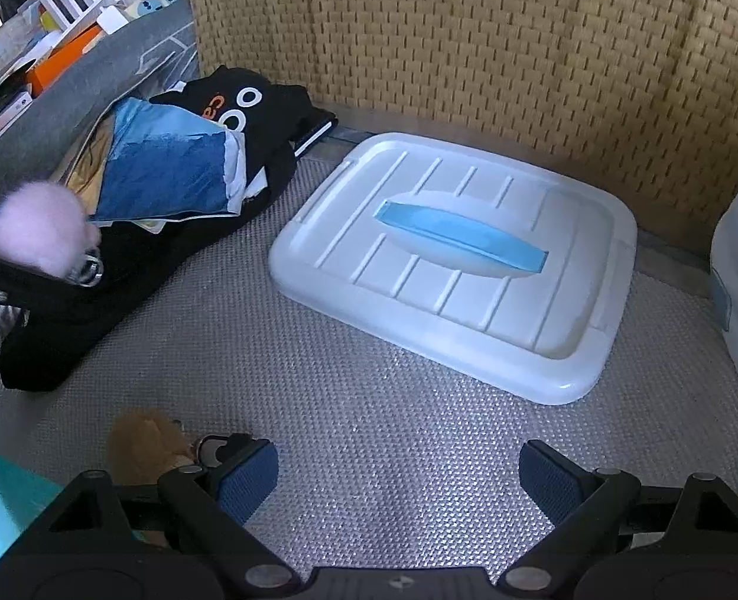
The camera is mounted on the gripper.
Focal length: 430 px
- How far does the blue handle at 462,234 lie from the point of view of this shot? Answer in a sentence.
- Looking through the camera, the blue handle at 462,234 is about 32.6 cm away.
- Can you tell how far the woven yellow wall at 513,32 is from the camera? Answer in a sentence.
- The picture puts the woven yellow wall at 513,32 at a depth of 29.9 cm.
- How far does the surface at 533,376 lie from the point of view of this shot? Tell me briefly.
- The depth of the surface at 533,376 is 25.0 cm.
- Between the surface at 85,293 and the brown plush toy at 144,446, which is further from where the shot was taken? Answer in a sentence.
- Between the surface at 85,293 and the brown plush toy at 144,446, the one that lies farther from the camera is the surface at 85,293.
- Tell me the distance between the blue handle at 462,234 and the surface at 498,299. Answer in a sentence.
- The Euclidean distance from the blue handle at 462,234 to the surface at 498,299 measures 6.3 cm.
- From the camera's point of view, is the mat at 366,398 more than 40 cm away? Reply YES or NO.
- NO.
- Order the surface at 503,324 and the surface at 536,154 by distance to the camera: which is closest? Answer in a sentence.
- The surface at 503,324 and the surface at 536,154 differ in depth, and the closer of them is the surface at 503,324.
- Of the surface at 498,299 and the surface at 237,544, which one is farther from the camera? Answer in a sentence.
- Seen from the camera, of the surface at 237,544 and the surface at 498,299 the further one is the surface at 498,299.
